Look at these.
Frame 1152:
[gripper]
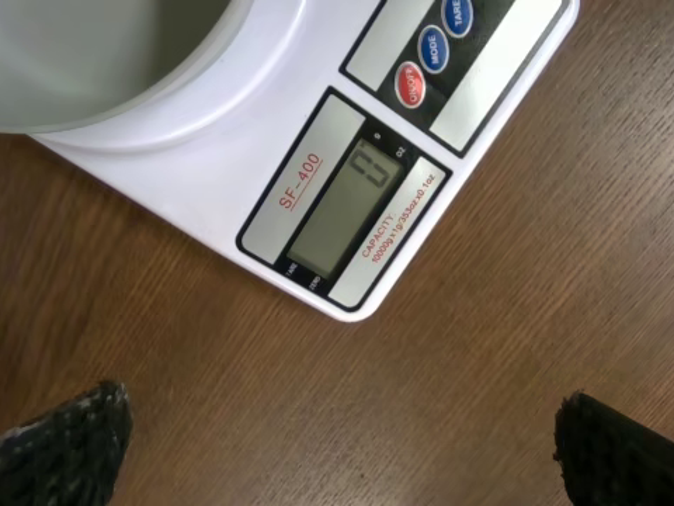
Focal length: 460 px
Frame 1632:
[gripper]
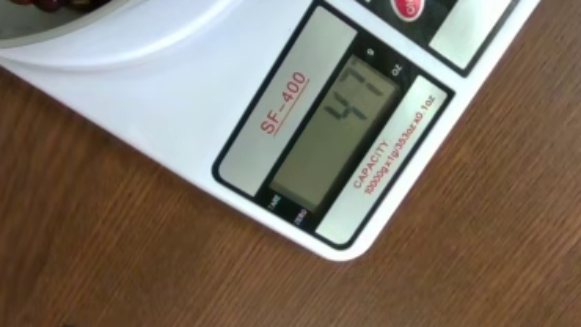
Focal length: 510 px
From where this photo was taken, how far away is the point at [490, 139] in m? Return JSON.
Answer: {"answer_m": 0.185}
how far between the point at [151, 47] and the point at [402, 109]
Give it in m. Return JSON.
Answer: {"answer_m": 0.082}
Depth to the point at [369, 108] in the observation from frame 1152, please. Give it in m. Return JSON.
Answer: {"answer_m": 0.164}
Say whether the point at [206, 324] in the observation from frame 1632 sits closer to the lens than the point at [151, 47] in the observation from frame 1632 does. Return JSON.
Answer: {"answer": false}
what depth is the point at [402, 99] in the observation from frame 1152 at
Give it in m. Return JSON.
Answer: {"answer_m": 0.163}
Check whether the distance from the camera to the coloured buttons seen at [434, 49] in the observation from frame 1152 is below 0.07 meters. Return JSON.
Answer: {"answer": false}
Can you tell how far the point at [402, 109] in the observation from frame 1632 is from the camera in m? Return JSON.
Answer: {"answer_m": 0.170}
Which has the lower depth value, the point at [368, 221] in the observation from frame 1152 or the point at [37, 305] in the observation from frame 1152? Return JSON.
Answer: {"answer": "point at [368, 221] in the observation from frame 1152"}
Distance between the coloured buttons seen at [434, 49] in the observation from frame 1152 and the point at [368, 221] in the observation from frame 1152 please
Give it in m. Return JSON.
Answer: {"answer_m": 0.065}
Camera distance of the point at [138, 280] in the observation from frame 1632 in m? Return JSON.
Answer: {"answer_m": 0.208}
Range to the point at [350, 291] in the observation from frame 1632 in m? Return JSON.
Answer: {"answer_m": 0.200}
